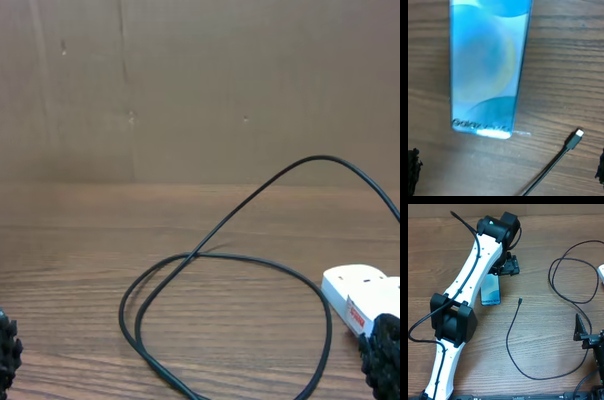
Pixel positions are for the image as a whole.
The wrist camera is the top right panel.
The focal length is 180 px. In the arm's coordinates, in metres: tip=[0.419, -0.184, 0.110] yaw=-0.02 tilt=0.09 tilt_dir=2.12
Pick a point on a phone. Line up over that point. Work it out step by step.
Phone: pixel (484, 73)
Going straight down, the gripper lands at: (508, 93)
Error right in the picture ≈ -0.025 m
Error up in the picture ≈ 0.020 m
Picture right, in the arm's axes = (cos(yaw), sin(yaw)) = (cos(-0.02), sin(-0.02)) = (1.000, -0.020)
Picture up, in the arm's axes = (-sin(yaw), cos(yaw)) = (0.020, 1.000)
Move = error right × picture right + error up × picture up = -0.025 × (1.000, -0.020) + 0.020 × (0.020, 1.000) = (-0.025, 0.021) m
Goal = tip + move = (0.419, -0.184) + (-0.025, 0.021) = (0.394, -0.163) m
Distance to move = √((-0.025)² + 0.021²) = 0.033 m
Lined up to begin with (within 0.02 m)? 0.033 ≥ 0.02, so no
